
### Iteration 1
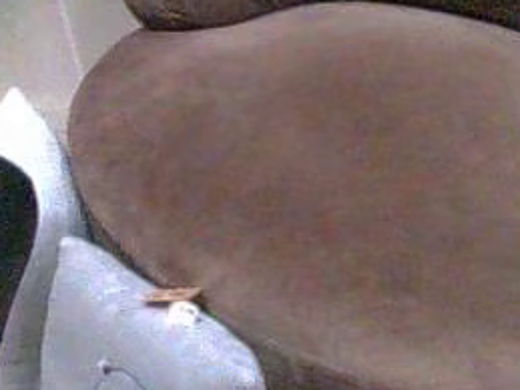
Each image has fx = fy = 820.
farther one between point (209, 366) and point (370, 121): Point (370, 121)
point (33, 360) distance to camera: 0.884 m
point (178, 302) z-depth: 0.684 m

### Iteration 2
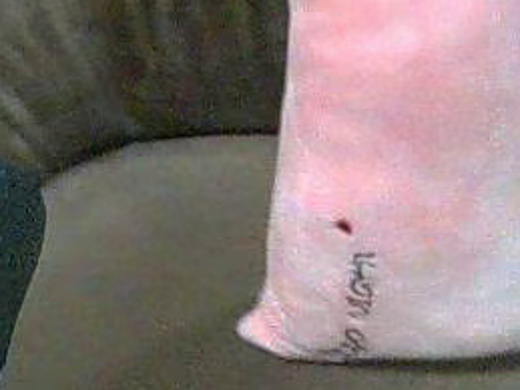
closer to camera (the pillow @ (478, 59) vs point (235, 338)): The pillow @ (478, 59)
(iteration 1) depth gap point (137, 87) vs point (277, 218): 0.184 m
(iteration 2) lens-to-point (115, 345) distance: 0.582 m

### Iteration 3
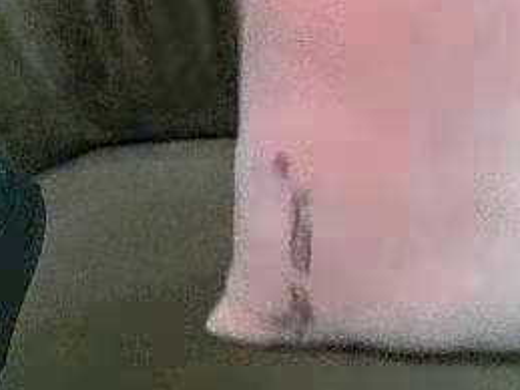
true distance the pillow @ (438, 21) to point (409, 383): 0.240 m
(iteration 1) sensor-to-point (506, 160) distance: 0.751 m
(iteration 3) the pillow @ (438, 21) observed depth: 0.427 m
